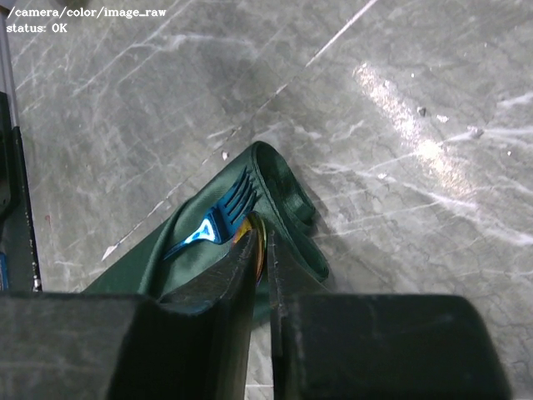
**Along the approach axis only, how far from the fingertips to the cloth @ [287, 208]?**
The cloth @ [287, 208]: 22 mm.

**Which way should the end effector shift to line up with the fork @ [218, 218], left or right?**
Pretty sure it's left.

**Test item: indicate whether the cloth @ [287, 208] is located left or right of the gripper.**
Right for the cloth @ [287, 208].

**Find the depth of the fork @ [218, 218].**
Close to 189 mm.

